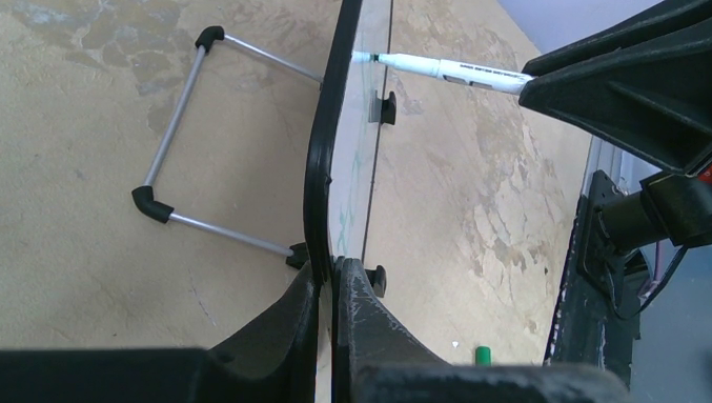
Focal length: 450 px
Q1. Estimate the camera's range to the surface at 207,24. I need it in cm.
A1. 34.3 centimetres

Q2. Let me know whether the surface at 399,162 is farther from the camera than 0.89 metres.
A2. No

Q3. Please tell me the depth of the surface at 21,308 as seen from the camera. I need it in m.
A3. 0.213 metres

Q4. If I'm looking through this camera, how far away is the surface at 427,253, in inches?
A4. 15.1 inches

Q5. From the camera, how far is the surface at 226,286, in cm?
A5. 27.4 centimetres

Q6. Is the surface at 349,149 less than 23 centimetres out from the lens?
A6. Yes

